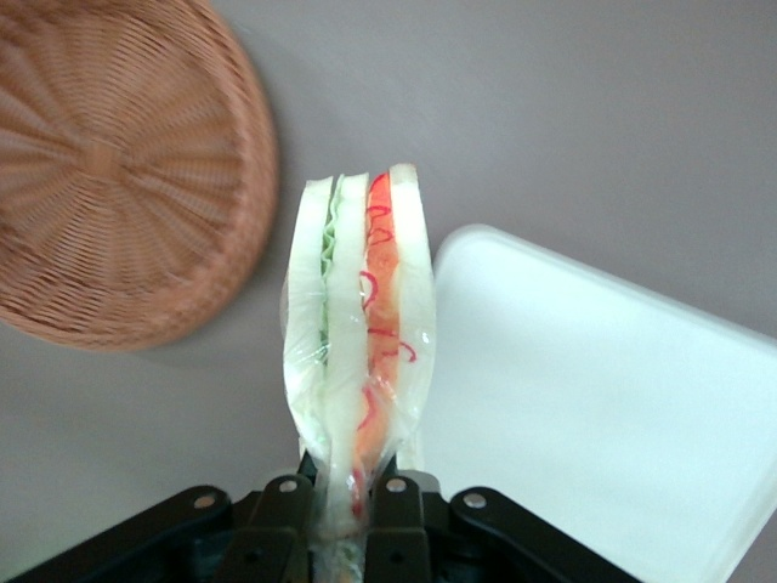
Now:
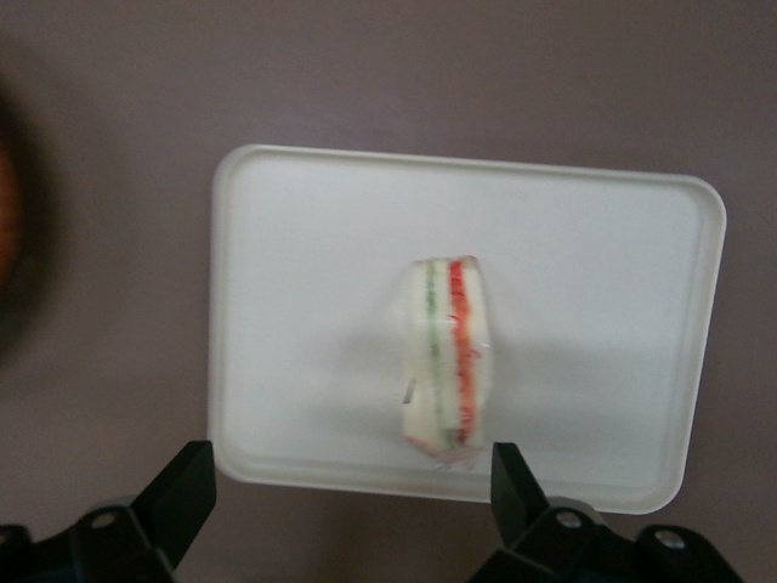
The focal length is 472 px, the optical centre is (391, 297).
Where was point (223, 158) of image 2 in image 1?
[453, 227]
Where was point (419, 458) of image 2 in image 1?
hidden
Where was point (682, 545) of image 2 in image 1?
on the gripper
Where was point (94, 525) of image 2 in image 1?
on the gripper
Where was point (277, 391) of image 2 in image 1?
[426, 430]
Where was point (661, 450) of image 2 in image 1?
[713, 560]
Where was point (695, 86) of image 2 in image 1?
out of view
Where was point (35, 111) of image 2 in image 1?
[300, 132]
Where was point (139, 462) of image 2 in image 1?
[285, 451]
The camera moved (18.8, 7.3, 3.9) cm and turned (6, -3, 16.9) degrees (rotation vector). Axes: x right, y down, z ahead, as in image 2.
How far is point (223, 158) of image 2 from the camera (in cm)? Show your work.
Match in image 1: (453, 227)
Lens distortion: small
With the camera's turn undone = (453, 227) rotated by (-6, 3, -16.9) degrees = (461, 257)
Parallax in x = 461 - 223 = 238 px
Pixels from centre = 461 - 391 = 70 px
Depth = (focal length * move right - pixels from centre * move ahead) / parallax = (472 * 18.8 - 70 * 3.9) / 238 = (8873.6 - 273) / 238 = 8600.6 / 238 = 36.1 cm
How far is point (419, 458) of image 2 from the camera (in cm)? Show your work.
Match in image 1: hidden, so can't triangulate
Depth by eye: about 38.5 cm
